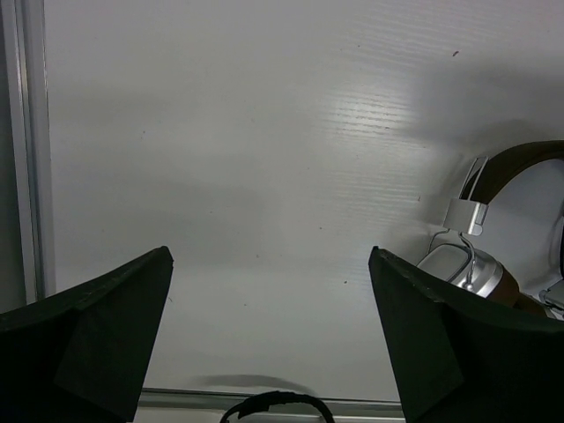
For a loop over y counting up from 0 in top-left-origin pixel coordinates, which is reached first, the headphones located at <461, 264> or the brown headband located at <504, 166>? the brown headband
Measuring distance in pixels from the image's bottom edge, which of the brown headband located at <504, 166> or the headphones located at <461, 264> is closer? the headphones
As the camera sees it, are both 'the gripper isn't right of the brown headband located at <504, 166>' and 'the brown headband located at <504, 166> isn't left of the gripper' true? yes
